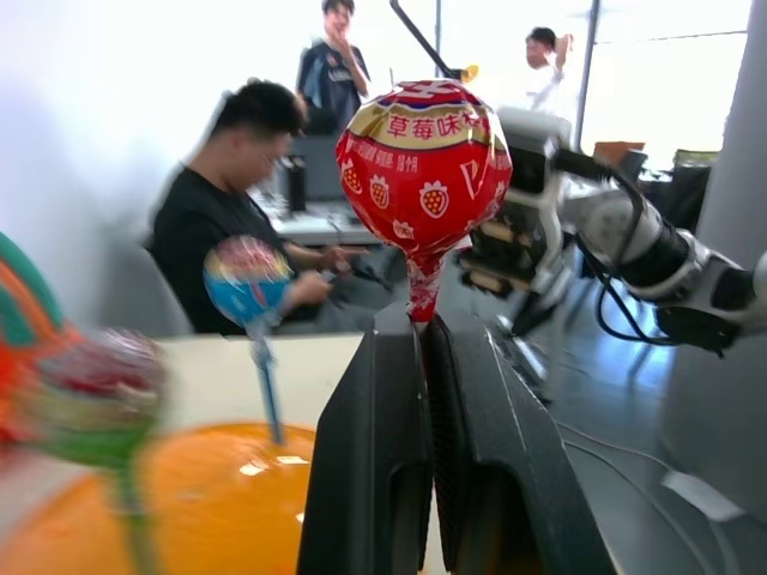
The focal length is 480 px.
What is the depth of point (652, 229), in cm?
36.2
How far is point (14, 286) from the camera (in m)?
0.418
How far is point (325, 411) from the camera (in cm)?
6.8
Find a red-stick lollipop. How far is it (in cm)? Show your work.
Position in the image: (423, 180)
Opposite edges: (366, 228), (507, 149)
Apparent size = √((507 − 366)² + (228 − 149)²) = 162 px
Actual size ≈ 3.0 cm
Depth = focal length × actual size ÷ apparent size = 480 × 3.0 ÷ 162 = 8.9 cm
